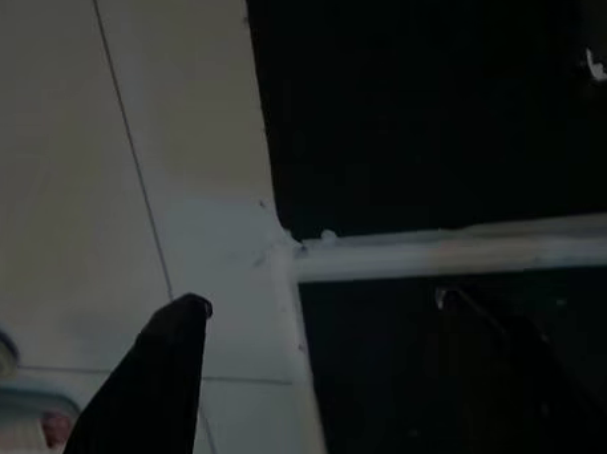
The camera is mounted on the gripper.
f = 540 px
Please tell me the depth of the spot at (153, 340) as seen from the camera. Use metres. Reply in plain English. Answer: Relative to the camera, the spot at (153, 340) sits at a depth of 0.088 m.
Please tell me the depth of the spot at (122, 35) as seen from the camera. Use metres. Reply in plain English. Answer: Relative to the camera, the spot at (122, 35) sits at a depth of 0.721 m.
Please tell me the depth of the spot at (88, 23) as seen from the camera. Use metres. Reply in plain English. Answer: Relative to the camera, the spot at (88, 23) sits at a depth of 0.726 m.
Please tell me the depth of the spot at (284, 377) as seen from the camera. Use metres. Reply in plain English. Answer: Relative to the camera, the spot at (284, 377) sits at a depth of 0.884 m.
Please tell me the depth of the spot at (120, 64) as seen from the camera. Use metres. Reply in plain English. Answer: Relative to the camera, the spot at (120, 64) sits at a depth of 0.739 m.
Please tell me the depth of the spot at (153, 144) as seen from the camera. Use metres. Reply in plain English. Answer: Relative to the camera, the spot at (153, 144) sits at a depth of 0.773 m.
